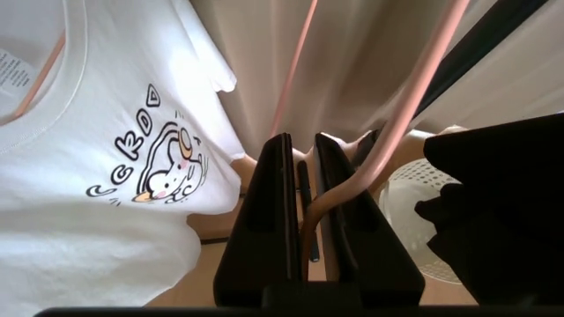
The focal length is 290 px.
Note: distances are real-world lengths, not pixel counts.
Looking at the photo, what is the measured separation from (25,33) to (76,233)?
206mm

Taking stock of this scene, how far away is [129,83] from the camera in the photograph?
1.073 feet

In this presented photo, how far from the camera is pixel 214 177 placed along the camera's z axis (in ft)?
2.071

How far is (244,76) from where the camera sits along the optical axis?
62.8 centimetres

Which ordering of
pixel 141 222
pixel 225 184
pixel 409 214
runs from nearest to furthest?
pixel 141 222
pixel 225 184
pixel 409 214

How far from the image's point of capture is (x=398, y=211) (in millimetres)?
1162

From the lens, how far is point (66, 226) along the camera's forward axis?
0.303 metres

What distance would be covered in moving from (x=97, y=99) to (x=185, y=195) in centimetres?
29.8

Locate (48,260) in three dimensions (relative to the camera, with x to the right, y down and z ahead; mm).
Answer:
(-225, 100, 280)

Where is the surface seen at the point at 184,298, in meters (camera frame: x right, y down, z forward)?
(-0.343, 0.515, 1.053)

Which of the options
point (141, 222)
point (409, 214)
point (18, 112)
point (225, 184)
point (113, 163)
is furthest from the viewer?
point (409, 214)

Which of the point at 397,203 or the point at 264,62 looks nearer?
the point at 264,62

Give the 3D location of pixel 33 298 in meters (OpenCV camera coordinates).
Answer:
(-0.230, 0.131, 0.268)

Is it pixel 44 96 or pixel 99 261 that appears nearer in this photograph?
pixel 44 96

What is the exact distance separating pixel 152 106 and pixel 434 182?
3.539 feet

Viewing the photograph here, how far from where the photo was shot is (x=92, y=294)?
33.2 centimetres

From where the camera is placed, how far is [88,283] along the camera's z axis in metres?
0.327

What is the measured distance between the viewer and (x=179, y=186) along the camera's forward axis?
1.636ft

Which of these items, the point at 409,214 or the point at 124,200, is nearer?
the point at 124,200

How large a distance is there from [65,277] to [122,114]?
0.185 meters

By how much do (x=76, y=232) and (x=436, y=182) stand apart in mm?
1154

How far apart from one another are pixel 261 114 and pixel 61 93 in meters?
0.601

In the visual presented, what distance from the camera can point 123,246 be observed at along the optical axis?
1.303 ft
